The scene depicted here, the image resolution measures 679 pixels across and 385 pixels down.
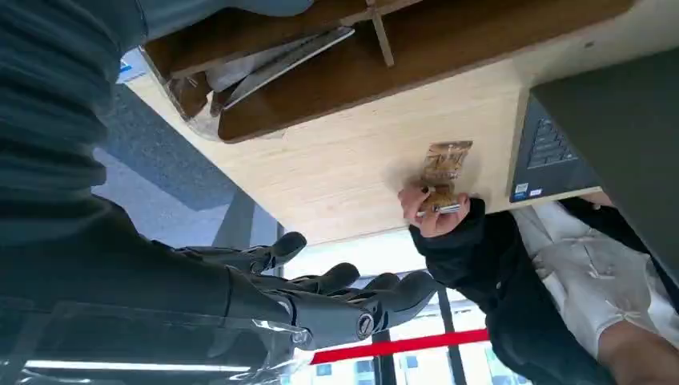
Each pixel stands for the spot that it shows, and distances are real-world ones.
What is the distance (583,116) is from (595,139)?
0.111 ft

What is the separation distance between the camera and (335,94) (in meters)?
0.18

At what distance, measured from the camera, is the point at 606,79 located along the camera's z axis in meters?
0.32

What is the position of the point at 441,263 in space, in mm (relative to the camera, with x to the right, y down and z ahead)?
(182, 122, 621)

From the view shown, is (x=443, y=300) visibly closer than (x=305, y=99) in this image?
No

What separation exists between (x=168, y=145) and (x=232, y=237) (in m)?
0.53

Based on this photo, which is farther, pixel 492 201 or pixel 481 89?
pixel 492 201

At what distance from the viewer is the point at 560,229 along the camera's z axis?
68.5 centimetres

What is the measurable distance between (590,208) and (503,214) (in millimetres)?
155

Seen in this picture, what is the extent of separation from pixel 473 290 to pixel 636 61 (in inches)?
18.15

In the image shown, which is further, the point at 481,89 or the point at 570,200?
the point at 570,200

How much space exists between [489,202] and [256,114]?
19.22 inches

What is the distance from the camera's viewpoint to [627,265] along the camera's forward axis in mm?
607

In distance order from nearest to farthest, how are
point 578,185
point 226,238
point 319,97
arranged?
1. point 319,97
2. point 578,185
3. point 226,238

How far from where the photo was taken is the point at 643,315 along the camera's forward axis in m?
0.57

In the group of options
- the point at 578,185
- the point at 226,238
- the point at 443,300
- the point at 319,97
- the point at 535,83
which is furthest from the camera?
the point at 443,300

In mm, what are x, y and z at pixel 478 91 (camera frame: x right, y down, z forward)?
(140, -106, 350)

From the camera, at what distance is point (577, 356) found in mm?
621

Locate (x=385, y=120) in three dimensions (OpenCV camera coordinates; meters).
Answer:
(0.050, -0.082, 0.380)

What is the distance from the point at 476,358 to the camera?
3.17 meters

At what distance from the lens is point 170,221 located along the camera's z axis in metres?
2.13

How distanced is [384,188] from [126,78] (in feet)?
1.13

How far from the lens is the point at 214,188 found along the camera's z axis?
182.8 cm
